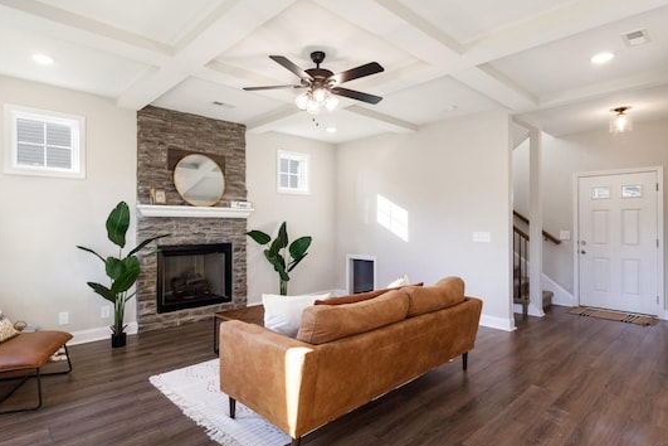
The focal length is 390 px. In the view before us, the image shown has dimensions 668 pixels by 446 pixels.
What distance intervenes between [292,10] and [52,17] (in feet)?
5.52

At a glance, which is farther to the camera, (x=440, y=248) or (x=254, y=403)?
(x=440, y=248)

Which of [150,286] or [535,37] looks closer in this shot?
[535,37]

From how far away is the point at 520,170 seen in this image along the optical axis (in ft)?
22.2

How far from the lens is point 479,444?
2.41 meters

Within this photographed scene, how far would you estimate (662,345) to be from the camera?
4.38m

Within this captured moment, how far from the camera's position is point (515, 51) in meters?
3.19

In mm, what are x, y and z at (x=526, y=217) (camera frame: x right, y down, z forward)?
(3249, -98, 6690)

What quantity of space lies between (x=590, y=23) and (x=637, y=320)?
4464mm

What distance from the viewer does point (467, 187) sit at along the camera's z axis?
17.6 ft

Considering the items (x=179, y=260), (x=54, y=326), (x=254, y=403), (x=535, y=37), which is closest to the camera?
(x=254, y=403)

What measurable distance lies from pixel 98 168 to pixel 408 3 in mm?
3798

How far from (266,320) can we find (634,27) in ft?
11.5

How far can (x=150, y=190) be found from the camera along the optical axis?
188 inches

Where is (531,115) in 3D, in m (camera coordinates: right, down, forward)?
(2.66, -1.45, 5.32)

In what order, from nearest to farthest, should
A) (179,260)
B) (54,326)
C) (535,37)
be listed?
(535,37)
(54,326)
(179,260)

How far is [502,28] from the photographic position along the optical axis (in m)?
3.07

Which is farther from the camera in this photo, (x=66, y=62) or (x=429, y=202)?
(x=429, y=202)

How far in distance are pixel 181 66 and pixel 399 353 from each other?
302cm

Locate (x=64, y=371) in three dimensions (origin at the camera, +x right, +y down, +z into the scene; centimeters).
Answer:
(-245, 135, 342)

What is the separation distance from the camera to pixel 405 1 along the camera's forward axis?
267 cm

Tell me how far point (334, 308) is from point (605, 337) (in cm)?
407

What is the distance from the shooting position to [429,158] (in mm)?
5810
